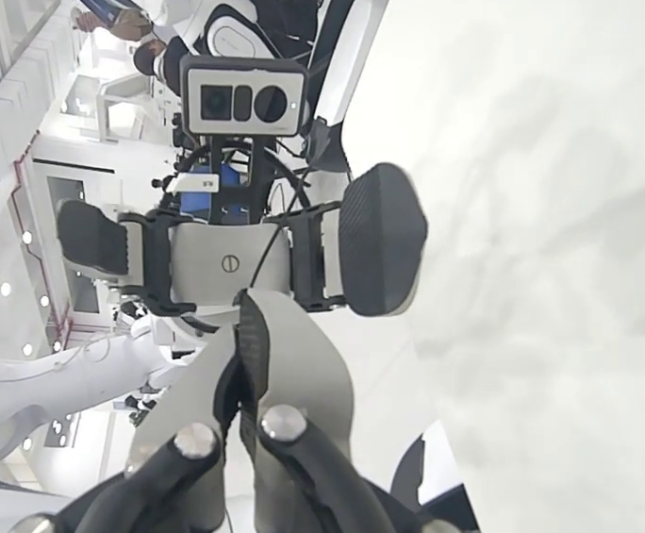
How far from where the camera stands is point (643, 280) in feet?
0.61

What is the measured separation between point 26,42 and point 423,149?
5.88 m

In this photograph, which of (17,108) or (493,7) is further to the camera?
(17,108)

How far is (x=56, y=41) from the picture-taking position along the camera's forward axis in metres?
4.65

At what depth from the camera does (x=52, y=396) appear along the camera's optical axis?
48.6 centimetres

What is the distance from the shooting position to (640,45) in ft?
0.67

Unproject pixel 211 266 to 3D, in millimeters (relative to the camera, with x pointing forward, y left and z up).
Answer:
(212, 58, -1)

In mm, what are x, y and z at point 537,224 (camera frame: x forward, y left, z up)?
(243, -111, 19)

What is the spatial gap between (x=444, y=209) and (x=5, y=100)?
202.10 inches

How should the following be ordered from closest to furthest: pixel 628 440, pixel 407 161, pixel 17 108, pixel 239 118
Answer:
pixel 628 440 < pixel 239 118 < pixel 407 161 < pixel 17 108

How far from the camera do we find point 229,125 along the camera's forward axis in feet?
0.74

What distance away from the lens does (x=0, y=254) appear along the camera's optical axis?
4160mm

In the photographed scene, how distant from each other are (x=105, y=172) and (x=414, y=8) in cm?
500.8

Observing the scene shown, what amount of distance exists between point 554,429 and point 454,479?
0.51m

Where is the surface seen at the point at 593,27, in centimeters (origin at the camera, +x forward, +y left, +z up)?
(22.8, -12.1, 10.6)

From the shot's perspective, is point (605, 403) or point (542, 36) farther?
point (542, 36)

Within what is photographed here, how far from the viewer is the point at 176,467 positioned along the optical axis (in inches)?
2.85

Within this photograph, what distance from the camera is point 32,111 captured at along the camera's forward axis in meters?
4.40

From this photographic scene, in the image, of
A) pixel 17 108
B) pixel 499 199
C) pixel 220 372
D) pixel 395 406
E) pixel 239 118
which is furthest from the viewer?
pixel 17 108

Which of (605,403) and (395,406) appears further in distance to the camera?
(395,406)

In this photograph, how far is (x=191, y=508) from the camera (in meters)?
0.07

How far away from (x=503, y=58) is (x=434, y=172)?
0.08 meters

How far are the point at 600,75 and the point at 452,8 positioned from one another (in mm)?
158
